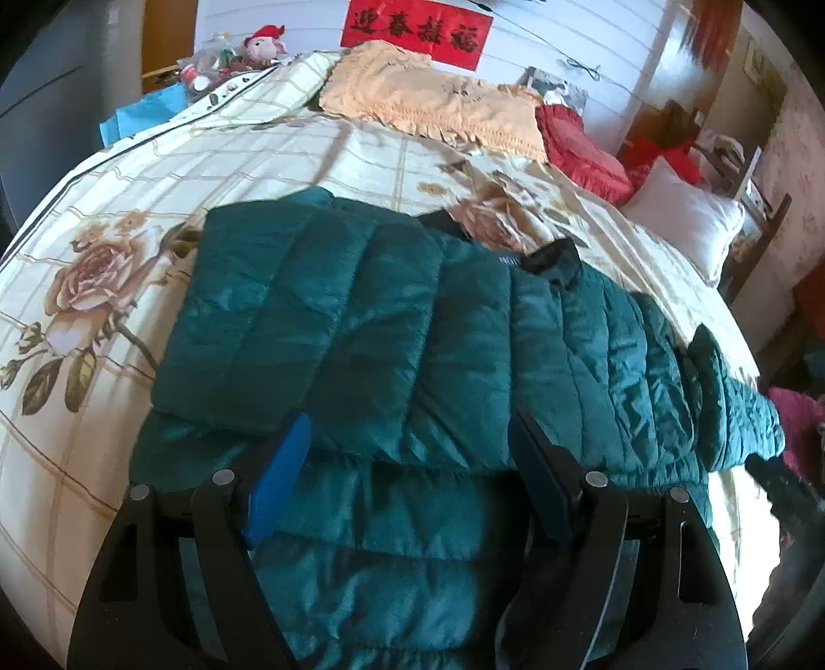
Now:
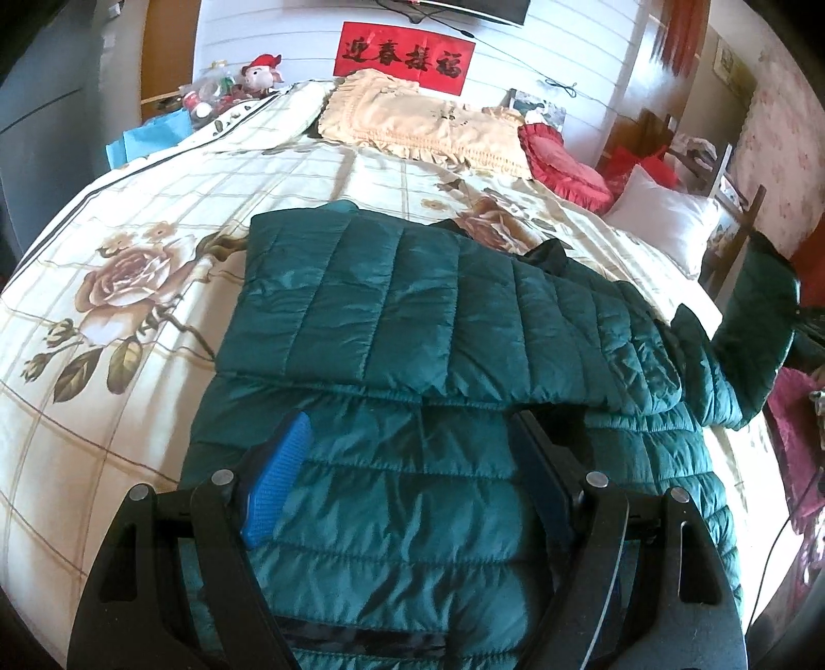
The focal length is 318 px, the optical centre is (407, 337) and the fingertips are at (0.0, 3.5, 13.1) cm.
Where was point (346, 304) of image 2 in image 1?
[287, 336]
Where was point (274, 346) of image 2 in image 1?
[204, 385]
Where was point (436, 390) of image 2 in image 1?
[387, 455]
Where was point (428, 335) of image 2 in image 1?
[382, 383]
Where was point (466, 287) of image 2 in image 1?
[443, 312]
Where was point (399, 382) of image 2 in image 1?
[339, 445]
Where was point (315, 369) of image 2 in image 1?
[244, 421]
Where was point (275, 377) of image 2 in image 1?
[205, 422]
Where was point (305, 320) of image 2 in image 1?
[239, 355]
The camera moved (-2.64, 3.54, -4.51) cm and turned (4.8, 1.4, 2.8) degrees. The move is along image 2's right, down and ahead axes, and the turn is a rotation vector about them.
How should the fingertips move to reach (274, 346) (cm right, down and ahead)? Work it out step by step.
Same point in image 1: (204, 385)
Lens distortion: too large to triangulate
Depth ≈ 17.6 cm
Right of the camera ≈ -7.8 cm
Down from the camera ≈ 0.5 cm
Offset = (right, down, depth) − fingertips = (-7.8, 0.5, 17.6) − (0.0, 3.5, 13.1) = (-7.8, -3.0, 4.5) cm
Between the fingers? no
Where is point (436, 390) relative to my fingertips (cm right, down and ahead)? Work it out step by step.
Same point in image 1: (387, 455)
Lens distortion: small
With the camera's turn undone = (387, 455) rotated by (-4.8, -1.4, -2.8) degrees = (385, 488)
Disparity in y = 488 − 390 = 98 px
Pixels from centre = 488 − 337 = 151 px
Depth = (focal length × move down − pixels from centre × move ahead) ÷ disparity = (318 × 3.54 − 151 × (-4.51)) ÷ 98 = (1125.72 − (-681.01)) ÷ 98 = 1806.73 ÷ 98 = 18.4 cm
Right of the camera = (x − centre x) × depth ÷ focal length = (436 − 407) × 18.4 ÷ 318 = 1.7 cm
Down from the camera = (y − centre y) × depth ÷ focal length = (390 − 337) × 18.4 ÷ 318 = 3.1 cm
Offset = (right, down, depth) − fingertips = (1.7, 3.1, 18.4) − (0.0, 3.5, 13.1) = (1.7, -0.4, 5.3) cm
Between the fingers? no
